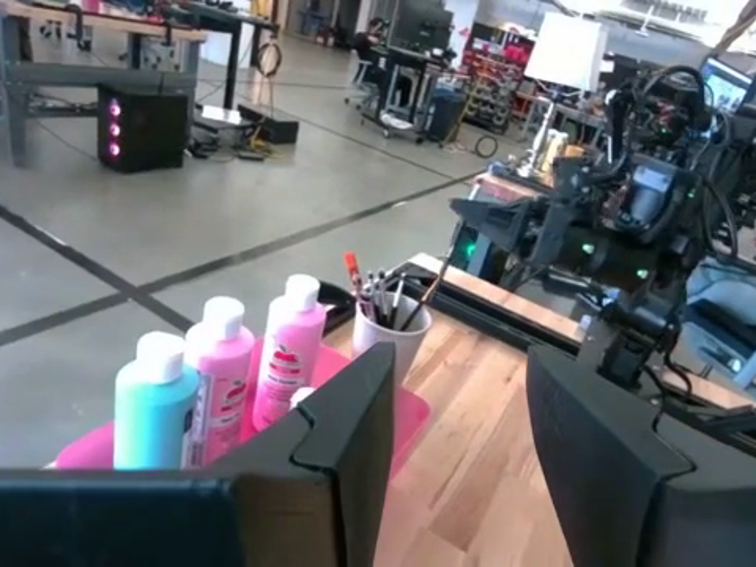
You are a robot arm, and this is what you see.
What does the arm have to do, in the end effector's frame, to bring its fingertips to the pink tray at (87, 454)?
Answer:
left by 23.8 centimetres / down by 17.2 centimetres / forward by 19.1 centimetres
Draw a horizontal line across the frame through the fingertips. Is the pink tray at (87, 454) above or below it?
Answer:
below
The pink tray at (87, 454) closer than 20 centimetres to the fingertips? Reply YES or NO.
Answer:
NO
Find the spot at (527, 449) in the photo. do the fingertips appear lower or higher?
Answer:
higher
